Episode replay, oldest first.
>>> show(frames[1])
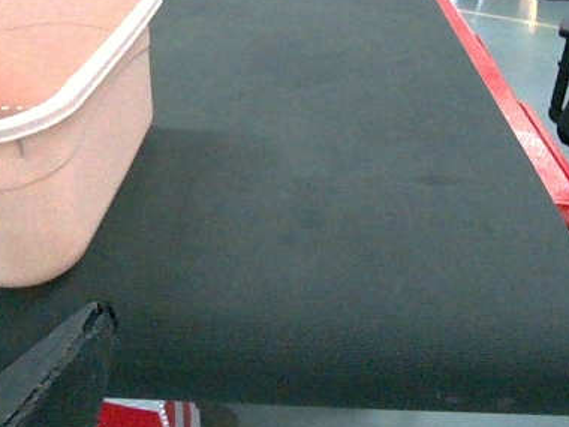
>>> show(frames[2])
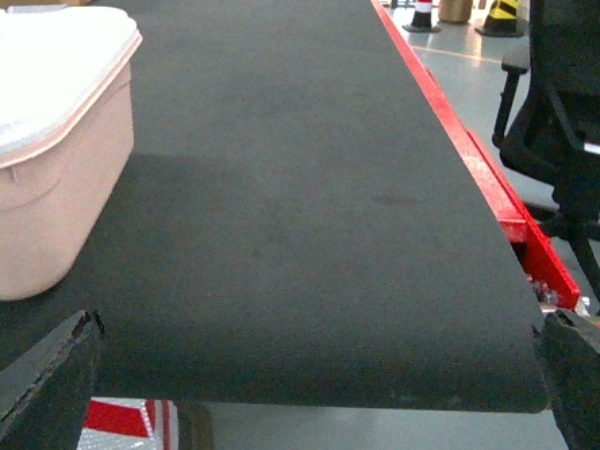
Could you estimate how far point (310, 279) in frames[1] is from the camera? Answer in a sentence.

Point (310, 279) in frames[1] sits about 0.462 m away.

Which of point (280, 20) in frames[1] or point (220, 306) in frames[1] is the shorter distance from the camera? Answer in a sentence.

Pretty sure it's point (220, 306) in frames[1].

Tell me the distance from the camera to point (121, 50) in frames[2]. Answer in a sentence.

That's 0.505 m.

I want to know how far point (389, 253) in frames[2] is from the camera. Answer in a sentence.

I'd say 0.508 m.

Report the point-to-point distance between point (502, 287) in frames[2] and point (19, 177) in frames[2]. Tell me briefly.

approx 0.392 m

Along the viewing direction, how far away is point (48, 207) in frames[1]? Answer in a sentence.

It's roughly 0.405 m from the lens.

